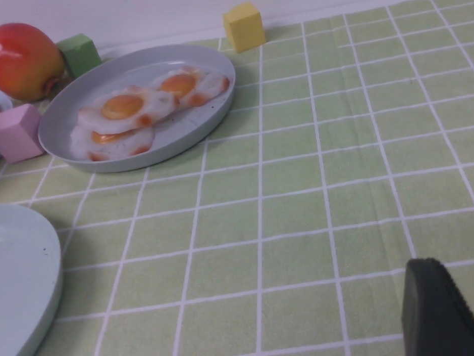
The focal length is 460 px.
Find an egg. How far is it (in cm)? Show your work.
Position in the image: (132, 108)
Edges: (77, 119), (175, 98)
Size in the image = sqrt((175 - 77)^2 + (119 - 98)^2) = 100 px
Physical size: about 8.7 cm
Distance from the camera = focal length * physical size / size in the image = 460 * 8.7 / 100 = 40.0 cm
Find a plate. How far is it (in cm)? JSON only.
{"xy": [136, 68], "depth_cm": 50.2}
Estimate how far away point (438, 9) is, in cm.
48.9
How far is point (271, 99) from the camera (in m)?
0.425
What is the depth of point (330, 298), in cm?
26.5
